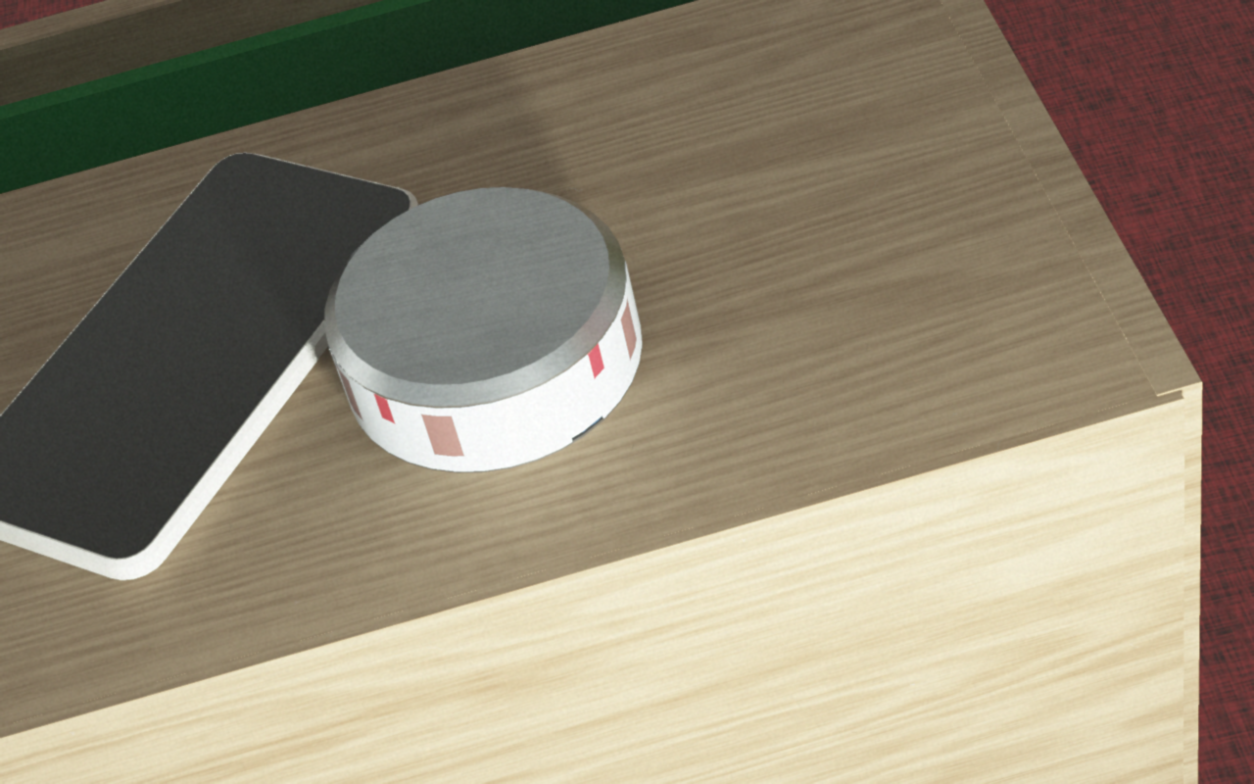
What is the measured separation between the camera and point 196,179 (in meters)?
0.769

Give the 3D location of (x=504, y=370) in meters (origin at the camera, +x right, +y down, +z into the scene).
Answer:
(-0.032, -0.006, 0.638)

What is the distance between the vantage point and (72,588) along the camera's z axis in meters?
0.658

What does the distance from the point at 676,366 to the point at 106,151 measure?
309 mm

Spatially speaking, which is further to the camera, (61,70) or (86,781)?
(61,70)

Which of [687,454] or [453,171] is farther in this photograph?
[453,171]

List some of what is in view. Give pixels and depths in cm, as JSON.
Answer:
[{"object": "phone", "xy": [181, 364], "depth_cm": 69.9}]

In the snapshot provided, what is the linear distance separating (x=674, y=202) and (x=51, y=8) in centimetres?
292.2

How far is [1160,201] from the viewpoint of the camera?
9.300 ft

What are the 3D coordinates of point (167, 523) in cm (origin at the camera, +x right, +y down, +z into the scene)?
(-12.5, 3.6, 65.7)

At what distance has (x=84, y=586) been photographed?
2.157ft

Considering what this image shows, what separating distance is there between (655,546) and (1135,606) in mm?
155

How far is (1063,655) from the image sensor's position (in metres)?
0.706

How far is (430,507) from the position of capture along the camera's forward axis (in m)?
0.656

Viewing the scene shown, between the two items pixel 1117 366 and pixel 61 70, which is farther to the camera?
pixel 61 70

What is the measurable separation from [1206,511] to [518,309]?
1.968 meters

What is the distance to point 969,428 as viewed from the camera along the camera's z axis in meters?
0.644

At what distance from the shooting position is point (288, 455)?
0.679 metres
